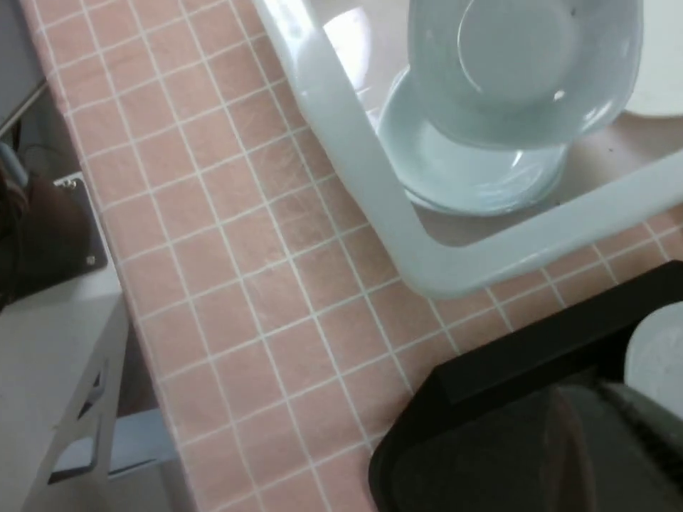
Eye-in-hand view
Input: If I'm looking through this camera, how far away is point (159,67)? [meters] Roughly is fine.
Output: I'd say 0.54 m.
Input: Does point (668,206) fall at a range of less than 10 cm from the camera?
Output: no
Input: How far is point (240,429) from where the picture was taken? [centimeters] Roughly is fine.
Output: Maybe 43 cm.
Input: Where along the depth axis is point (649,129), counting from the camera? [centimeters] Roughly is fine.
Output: Point (649,129) sits about 46 cm away.
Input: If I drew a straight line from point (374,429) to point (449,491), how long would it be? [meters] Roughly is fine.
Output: Straight line: 0.06 m.
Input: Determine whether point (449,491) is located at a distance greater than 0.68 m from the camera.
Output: no
